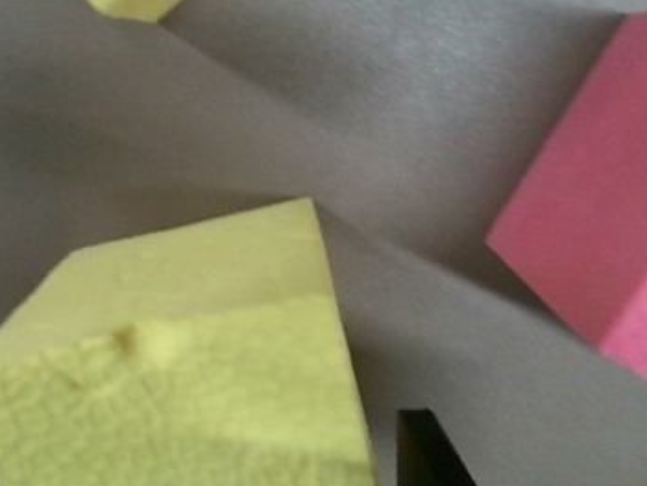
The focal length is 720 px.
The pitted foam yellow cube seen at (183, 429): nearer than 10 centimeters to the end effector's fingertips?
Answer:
yes
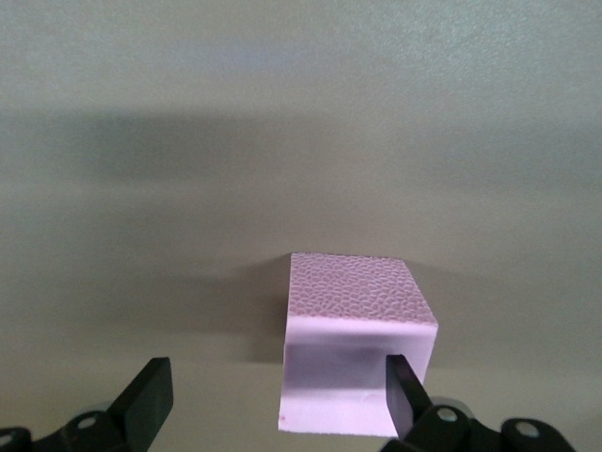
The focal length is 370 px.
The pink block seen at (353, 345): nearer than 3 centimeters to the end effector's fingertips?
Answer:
no
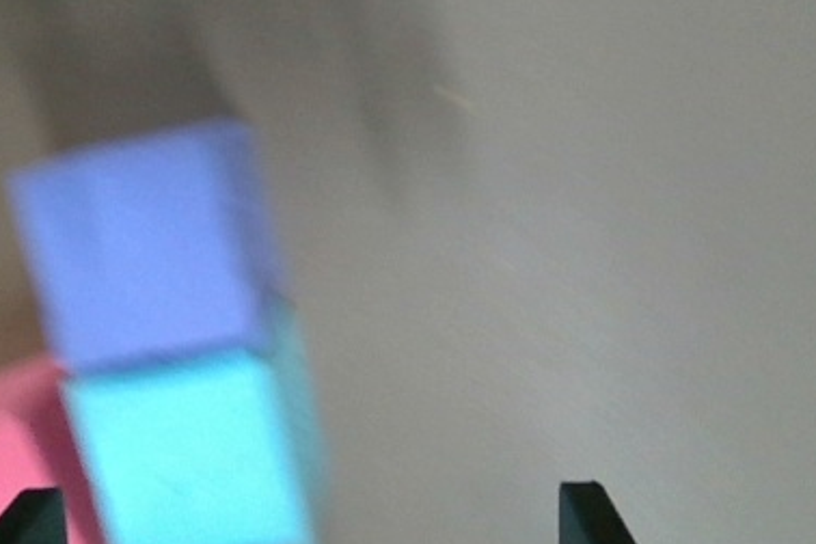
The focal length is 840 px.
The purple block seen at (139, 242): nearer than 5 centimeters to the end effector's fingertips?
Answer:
no
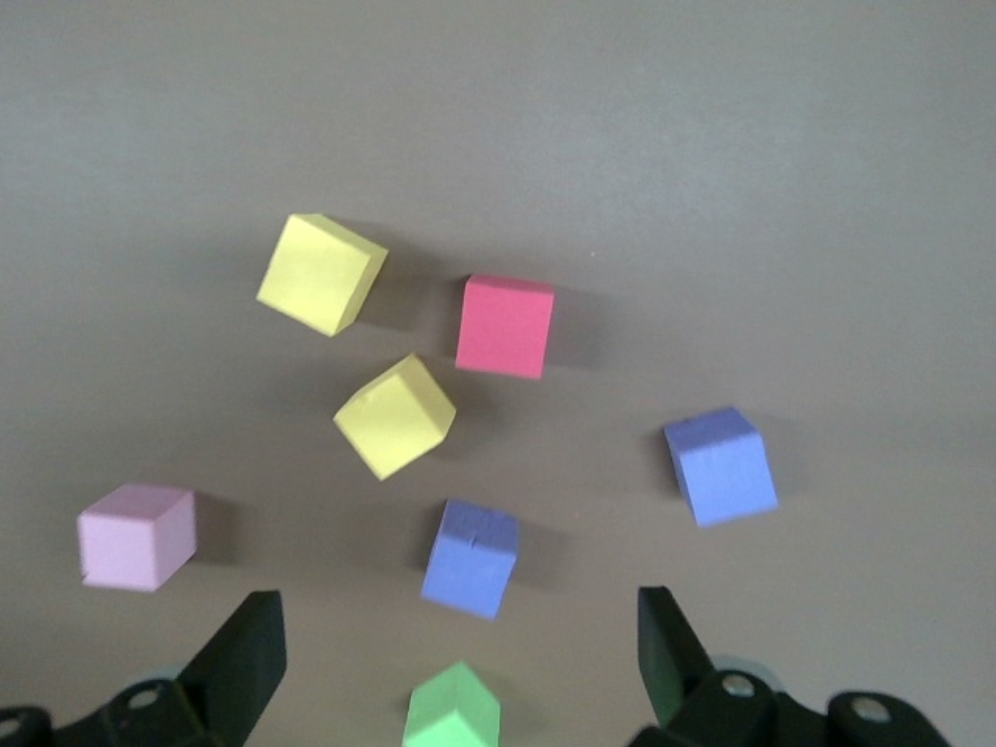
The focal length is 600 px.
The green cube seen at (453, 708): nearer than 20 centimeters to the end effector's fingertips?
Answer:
no
